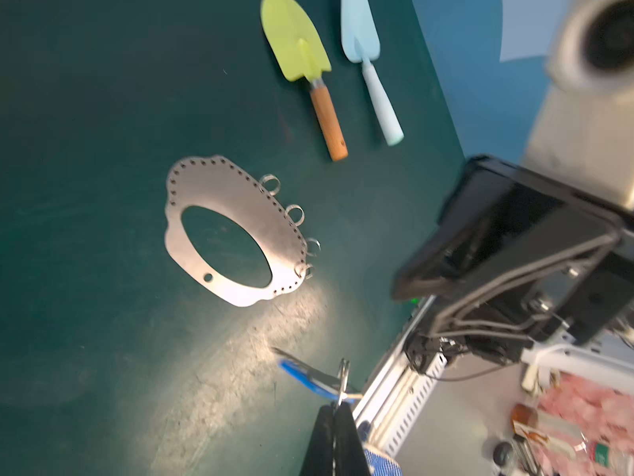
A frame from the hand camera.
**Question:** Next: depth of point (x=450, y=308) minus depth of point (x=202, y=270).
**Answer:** -164 mm, approximately.

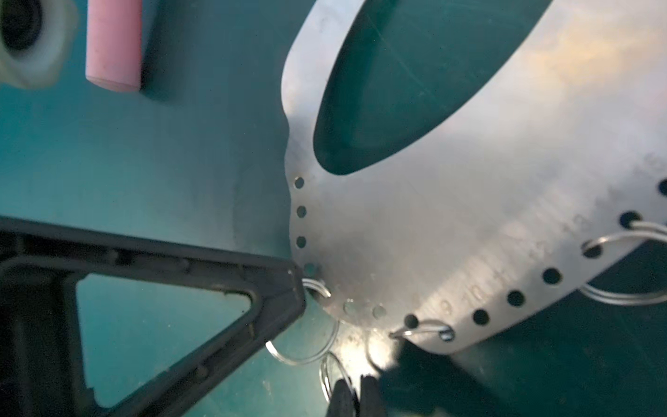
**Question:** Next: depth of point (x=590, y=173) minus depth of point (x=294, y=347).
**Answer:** -58 mm, approximately.

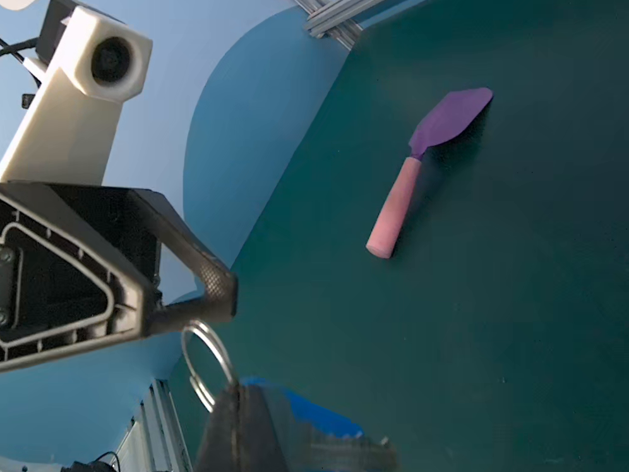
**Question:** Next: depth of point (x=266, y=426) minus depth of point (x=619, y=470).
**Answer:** -186 mm, approximately.

